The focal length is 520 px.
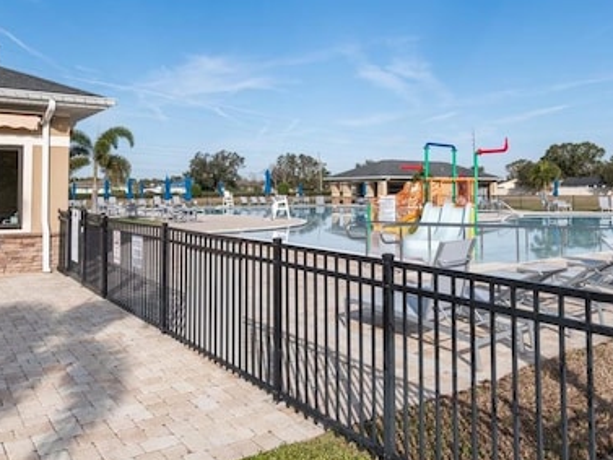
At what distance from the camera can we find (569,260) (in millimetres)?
11179

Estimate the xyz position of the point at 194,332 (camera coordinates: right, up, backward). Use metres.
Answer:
(-1.26, -1.14, -5.80)

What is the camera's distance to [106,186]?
1430 inches

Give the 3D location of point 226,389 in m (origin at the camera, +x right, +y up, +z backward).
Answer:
(-0.71, -1.40, -4.59)

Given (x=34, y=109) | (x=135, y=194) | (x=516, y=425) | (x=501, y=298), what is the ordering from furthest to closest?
1. (x=135, y=194)
2. (x=34, y=109)
3. (x=501, y=298)
4. (x=516, y=425)

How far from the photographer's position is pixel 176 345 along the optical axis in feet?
19.3

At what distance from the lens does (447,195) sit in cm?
2487

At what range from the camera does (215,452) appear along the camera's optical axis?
3.43m

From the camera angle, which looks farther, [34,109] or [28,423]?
[34,109]

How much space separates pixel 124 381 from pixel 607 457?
151 inches

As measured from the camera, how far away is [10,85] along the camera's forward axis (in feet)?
33.1

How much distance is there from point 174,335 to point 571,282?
516 cm

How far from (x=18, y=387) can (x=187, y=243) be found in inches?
82.1

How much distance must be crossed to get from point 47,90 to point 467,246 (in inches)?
351

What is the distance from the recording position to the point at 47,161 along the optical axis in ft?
35.5

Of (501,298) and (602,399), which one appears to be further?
(501,298)

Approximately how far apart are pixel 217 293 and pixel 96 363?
1392 mm

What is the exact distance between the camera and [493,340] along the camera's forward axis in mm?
2544

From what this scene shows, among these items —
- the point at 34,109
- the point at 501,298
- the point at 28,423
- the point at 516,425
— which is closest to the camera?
the point at 516,425

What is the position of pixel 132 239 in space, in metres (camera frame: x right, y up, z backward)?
(-2.43, -0.13, -7.18)

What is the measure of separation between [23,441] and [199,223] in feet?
74.3

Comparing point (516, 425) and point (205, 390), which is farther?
point (205, 390)

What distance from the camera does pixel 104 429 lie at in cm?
376
